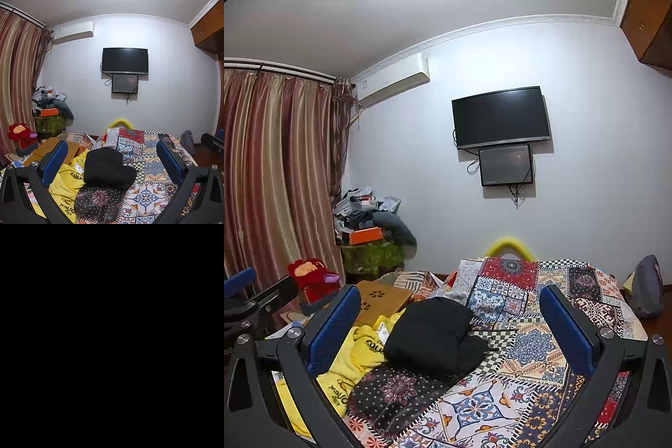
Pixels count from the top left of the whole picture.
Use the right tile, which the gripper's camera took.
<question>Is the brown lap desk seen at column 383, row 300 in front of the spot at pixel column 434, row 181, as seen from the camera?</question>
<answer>yes</answer>
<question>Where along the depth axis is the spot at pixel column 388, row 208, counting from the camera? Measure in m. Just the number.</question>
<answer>1.90</answer>
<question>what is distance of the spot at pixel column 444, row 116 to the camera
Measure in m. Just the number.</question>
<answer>1.64</answer>
